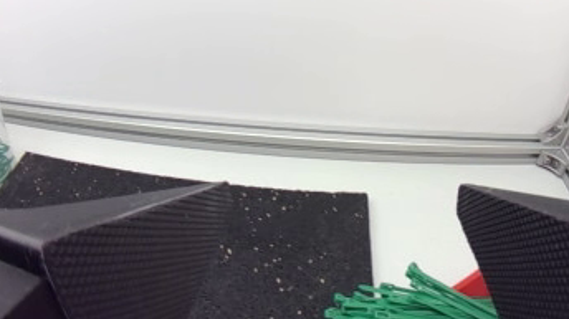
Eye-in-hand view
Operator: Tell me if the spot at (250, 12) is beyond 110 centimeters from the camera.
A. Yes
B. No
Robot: B.
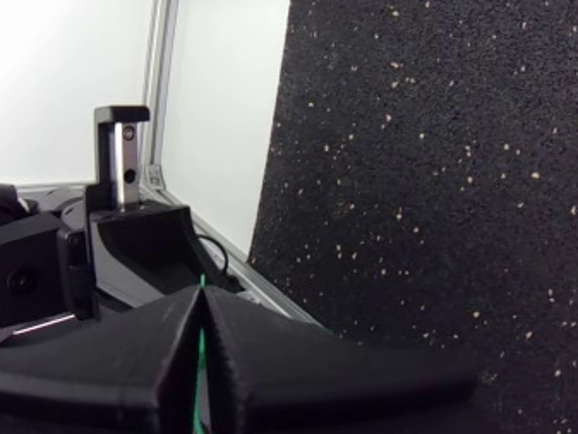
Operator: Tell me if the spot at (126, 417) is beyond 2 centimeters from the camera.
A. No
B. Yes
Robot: B.
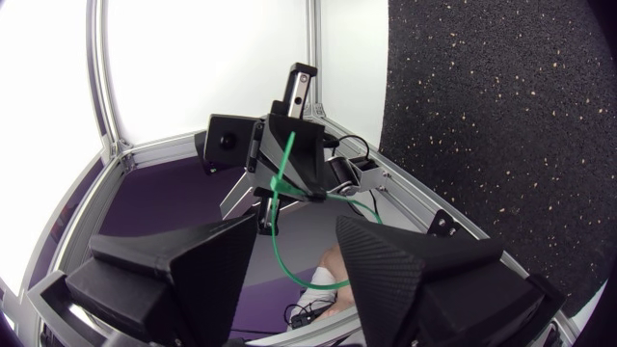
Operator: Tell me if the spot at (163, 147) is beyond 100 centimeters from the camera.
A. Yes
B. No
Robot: B.
